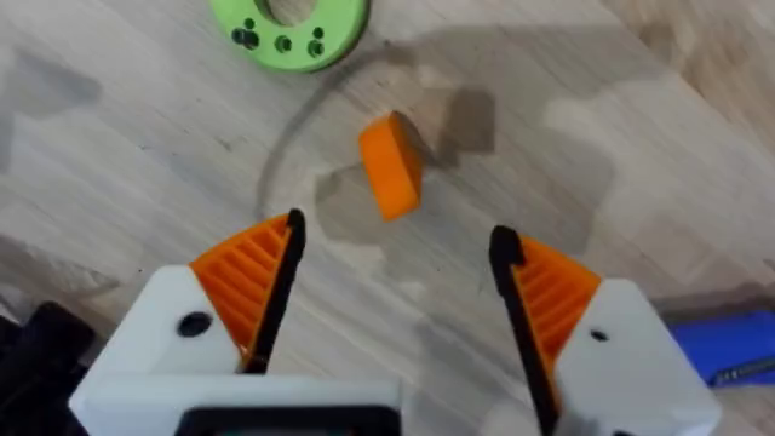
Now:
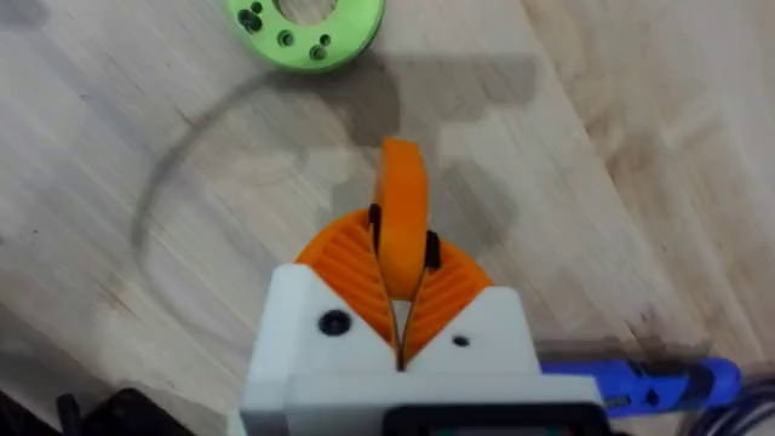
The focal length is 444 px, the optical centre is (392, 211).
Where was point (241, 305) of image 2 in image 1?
[319, 308]
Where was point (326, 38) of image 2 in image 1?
[319, 30]
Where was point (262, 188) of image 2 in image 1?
[307, 193]
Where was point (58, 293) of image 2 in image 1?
hidden
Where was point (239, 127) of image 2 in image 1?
[272, 141]
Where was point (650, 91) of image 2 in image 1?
out of view
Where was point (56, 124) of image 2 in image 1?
[131, 177]
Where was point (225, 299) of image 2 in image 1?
[304, 305]
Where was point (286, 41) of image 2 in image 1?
[287, 46]
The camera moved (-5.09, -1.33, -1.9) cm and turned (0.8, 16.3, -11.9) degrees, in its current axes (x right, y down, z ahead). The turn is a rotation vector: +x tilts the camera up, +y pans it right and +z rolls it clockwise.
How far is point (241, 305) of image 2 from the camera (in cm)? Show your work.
Match in image 1: (319, 308)
Lens distortion: small
Corrected for the turn = (319, 308) rotated by (-0.8, -16.3, 11.9) degrees = (157, 292)
Shift in x = 157 − 241 = -84 px
Pixels from centre = 157 − 392 = -235 px
Depth = (focal length × move right − pixels from centre × move ahead) ÷ shift = (444 × (-5.09) − (-235) × (-1.9)) ÷ (-84) = (-2259.96 − 446.5) ÷ (-84) = -2706.46 ÷ (-84) = 32.2 cm
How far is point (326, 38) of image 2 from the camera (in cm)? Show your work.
Match in image 1: (319, 30)
Lens distortion: small
Corrected for the turn = (319, 30) rotated by (-0.8, -16.3, 11.9) degrees = (224, -3)
Shift in x = 224 − 326 = -102 px
Pixels from centre = 224 − 392 = -168 px
Depth = (focal length × move right − pixels from centre × move ahead) ÷ shift = (444 × (-5.09) − (-168) × (-1.9)) ÷ (-102) = (-2259.96 − 319.2) ÷ (-102) = -2579.16 ÷ (-102) = 25.3 cm
